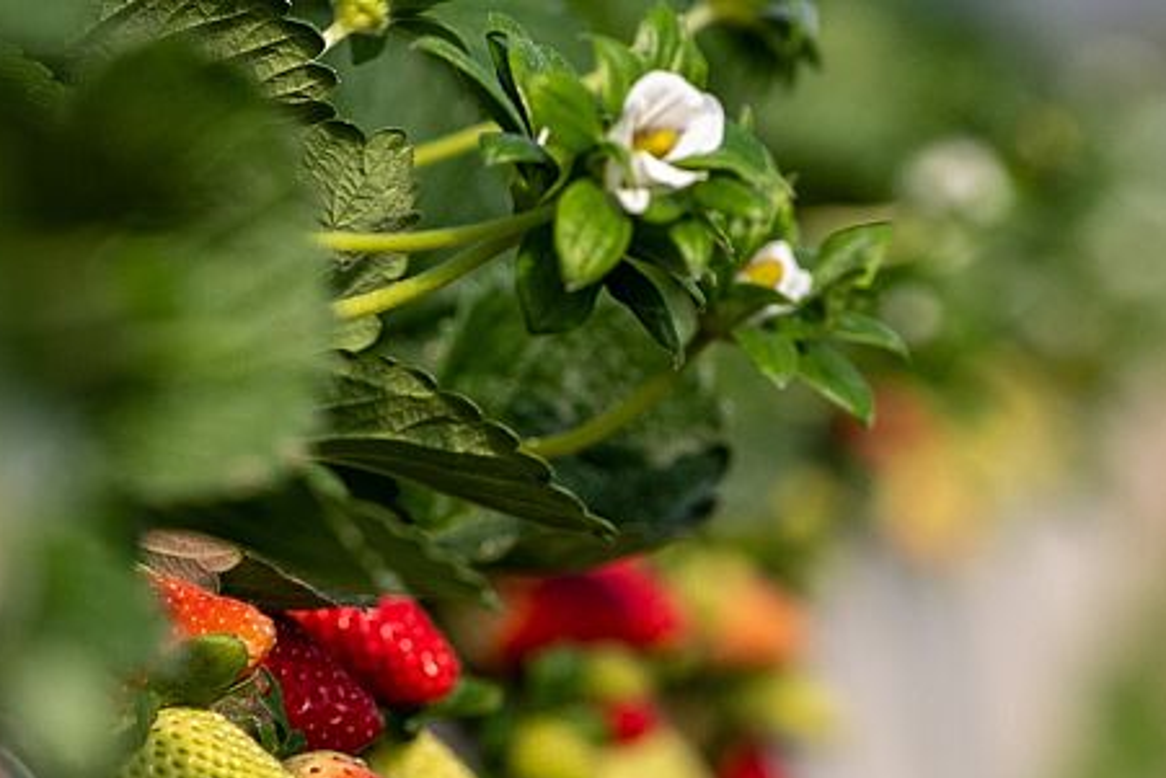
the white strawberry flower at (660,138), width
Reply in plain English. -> A gripper closing on the white strawberry flower at (660,138) needs an opening of about 2.3 cm.
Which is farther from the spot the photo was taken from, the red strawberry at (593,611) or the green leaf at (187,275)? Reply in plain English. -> Of the red strawberry at (593,611) and the green leaf at (187,275), the camera is farther from the red strawberry.
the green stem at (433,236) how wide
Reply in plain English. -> Measured across, the green stem at (433,236) comes to 0.3 cm.
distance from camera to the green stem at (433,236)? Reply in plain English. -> Measured from the camera, the green stem at (433,236) is 64.6 cm away.
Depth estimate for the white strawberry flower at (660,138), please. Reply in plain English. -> The z-distance from the camera to the white strawberry flower at (660,138) is 64.4 cm.
